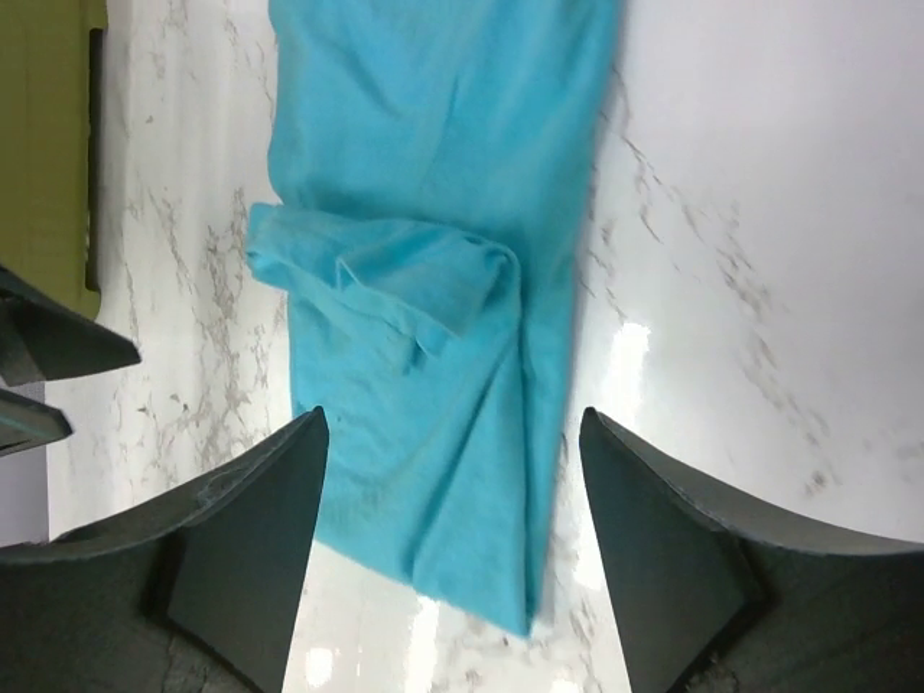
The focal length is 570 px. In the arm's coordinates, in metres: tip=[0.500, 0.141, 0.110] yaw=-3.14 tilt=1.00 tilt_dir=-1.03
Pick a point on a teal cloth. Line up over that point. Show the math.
Teal cloth: at (430, 150)
Spot straight below the gripper: (605, 387)
Gap right in the picture ≈ -0.076 m
Gap up in the picture ≈ 0.103 m
Picture right, in the arm's axes = (cos(yaw), sin(yaw)) = (cos(-3.14), sin(-3.14)) = (-1.000, -0.002)
Picture up, in the arm's axes = (-sin(yaw), cos(yaw)) = (0.002, -1.000)
Move = gap right · picture right + gap up · picture up = -0.076 · (-1.000, -0.002) + 0.103 · (0.002, -1.000) = (0.076, -0.103) m
Target = tip + move = (0.500, 0.141) + (0.076, -0.103) = (0.576, 0.038) m
Length of the move = √(0.076² + (-0.103)²) = 0.128 m
Lined up before moving (within 0.02 m)? 0.128 ≥ 0.02, so no
